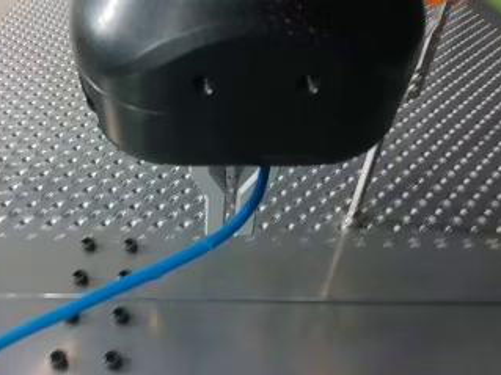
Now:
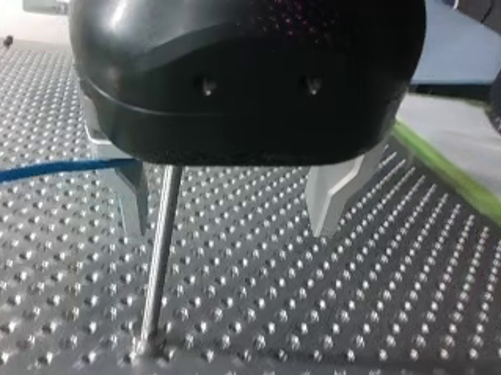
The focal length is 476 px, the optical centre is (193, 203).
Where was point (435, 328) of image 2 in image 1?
out of view
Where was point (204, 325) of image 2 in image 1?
[389, 210]
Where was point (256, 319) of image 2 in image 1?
[426, 206]
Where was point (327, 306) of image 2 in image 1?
[481, 198]
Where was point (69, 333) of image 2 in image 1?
[299, 212]
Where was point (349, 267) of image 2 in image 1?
[498, 169]
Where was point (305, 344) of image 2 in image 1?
[465, 222]
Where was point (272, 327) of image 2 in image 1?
[439, 211]
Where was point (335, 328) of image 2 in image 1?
[488, 213]
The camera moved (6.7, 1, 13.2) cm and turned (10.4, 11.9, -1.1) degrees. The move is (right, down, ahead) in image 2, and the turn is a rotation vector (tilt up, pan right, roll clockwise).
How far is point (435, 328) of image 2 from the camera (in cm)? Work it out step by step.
Same point in image 1: out of view, so can't triangulate
Depth by eye: about 29.5 cm
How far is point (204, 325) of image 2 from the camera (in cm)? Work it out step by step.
Same point in image 1: (389, 210)
Lens distortion: small
Without the rotation = (389, 210) rotated by (-10.4, -11.9, 1.1) degrees = (282, 298)
Disparity in x = 282 - 204 = 78 px
Pixels from centre = 282 - 193 = 89 px
Depth = (focal length * move right - pixels from centre * move ahead) / disparity = (476 * 6.7 - 89 * 13.2) / 78 = (3189.2 - 1174.8) / 78 = 2014.4 / 78 = 25.8 cm
